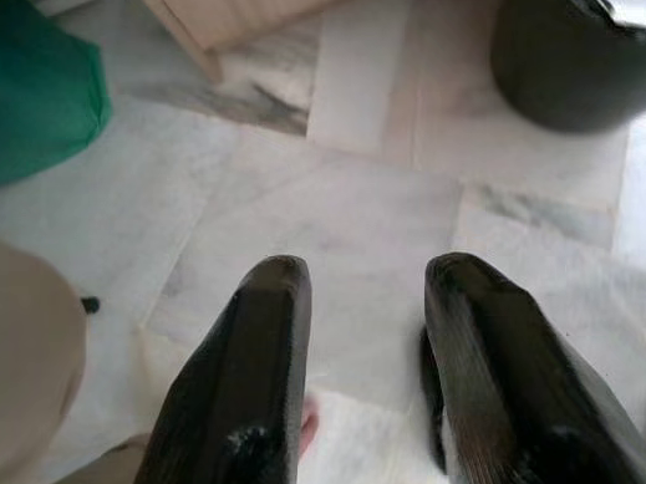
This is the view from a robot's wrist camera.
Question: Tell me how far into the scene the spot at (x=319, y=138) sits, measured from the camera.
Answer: About 73.0 cm

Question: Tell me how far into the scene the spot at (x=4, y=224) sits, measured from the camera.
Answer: About 84.7 cm

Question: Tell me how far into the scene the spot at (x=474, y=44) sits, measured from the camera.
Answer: About 73.8 cm

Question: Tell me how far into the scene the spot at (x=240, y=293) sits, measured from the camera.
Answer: About 7.8 cm

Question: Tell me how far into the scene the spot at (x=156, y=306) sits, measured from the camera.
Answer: About 73.5 cm

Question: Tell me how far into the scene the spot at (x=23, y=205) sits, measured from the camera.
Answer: About 84.3 cm

